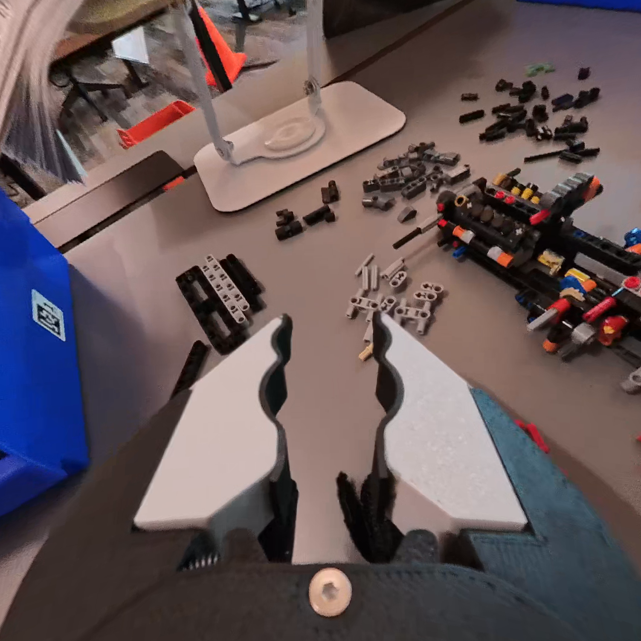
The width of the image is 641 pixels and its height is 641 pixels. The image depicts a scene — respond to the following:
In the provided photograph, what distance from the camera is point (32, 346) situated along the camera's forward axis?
0.24 meters

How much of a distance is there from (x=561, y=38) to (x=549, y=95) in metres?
0.12

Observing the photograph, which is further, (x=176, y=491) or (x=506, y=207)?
(x=506, y=207)

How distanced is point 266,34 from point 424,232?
4031mm

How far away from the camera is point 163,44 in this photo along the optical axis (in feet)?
13.72

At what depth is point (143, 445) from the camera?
0.08 metres

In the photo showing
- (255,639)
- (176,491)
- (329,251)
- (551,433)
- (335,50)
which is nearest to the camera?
(255,639)

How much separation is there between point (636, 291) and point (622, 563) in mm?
165

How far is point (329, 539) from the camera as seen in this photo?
165mm

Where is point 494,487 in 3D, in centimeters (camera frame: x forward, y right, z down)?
(6.3, 3.4, 3.3)

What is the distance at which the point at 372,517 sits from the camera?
6.48 inches

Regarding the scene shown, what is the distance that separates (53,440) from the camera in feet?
0.68

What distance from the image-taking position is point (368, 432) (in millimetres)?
194

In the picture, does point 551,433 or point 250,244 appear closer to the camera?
point 551,433

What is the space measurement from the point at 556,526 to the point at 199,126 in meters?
0.60

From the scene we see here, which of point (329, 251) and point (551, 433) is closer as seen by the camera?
point (551, 433)

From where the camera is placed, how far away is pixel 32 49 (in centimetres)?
24.0

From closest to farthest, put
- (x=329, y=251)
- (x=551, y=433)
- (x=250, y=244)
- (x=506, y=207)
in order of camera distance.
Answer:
(x=551, y=433), (x=506, y=207), (x=329, y=251), (x=250, y=244)

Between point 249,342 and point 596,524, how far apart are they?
0.10m

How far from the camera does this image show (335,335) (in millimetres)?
242

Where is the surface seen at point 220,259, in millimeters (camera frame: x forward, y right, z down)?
(329, -92, -53)

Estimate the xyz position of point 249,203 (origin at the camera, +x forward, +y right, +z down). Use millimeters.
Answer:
(366, -71, -115)

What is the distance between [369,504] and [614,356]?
0.16 m
